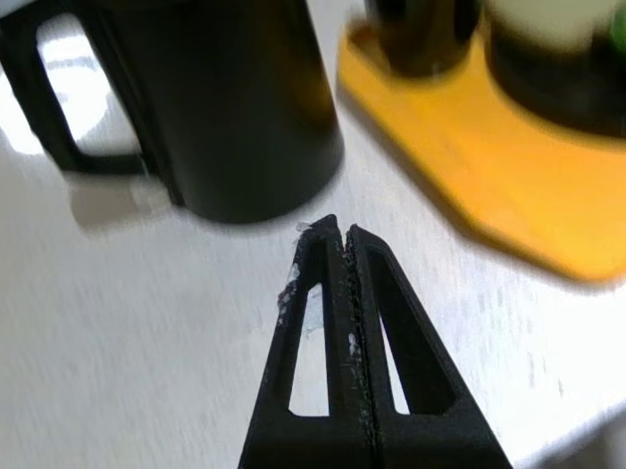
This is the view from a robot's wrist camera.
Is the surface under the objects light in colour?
Yes, it is light.
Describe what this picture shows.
A black gripper points toward a black mug, with an orange base holding some dark items off to the right.
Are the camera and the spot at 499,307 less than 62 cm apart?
Yes
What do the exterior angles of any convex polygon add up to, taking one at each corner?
They always add up to 360 degrees.
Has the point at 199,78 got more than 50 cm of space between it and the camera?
No
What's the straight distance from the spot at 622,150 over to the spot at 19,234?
It's about 46.6 cm.
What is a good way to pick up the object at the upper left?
Grip the handle and keep it upright.
